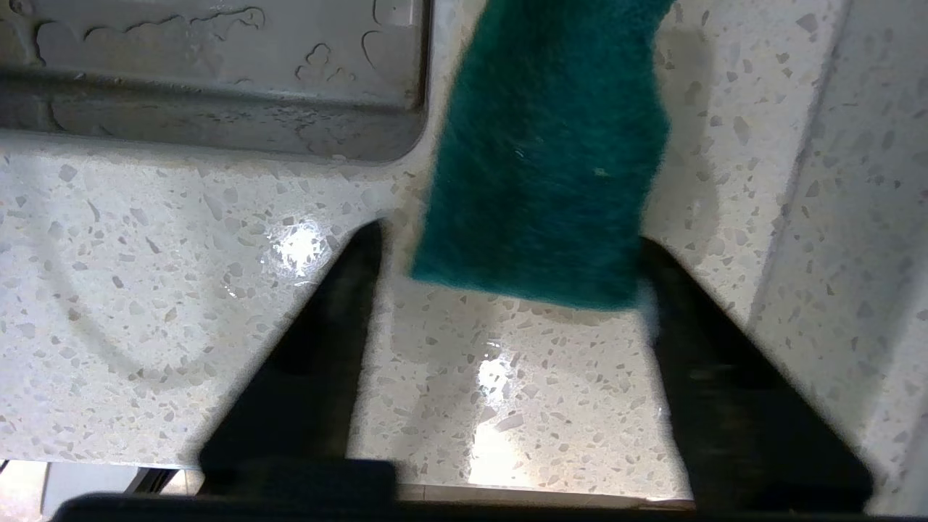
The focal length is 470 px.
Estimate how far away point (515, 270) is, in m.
0.114
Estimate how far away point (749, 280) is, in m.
0.135
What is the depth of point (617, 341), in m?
0.141
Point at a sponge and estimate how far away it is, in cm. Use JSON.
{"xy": [541, 153], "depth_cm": 10.5}
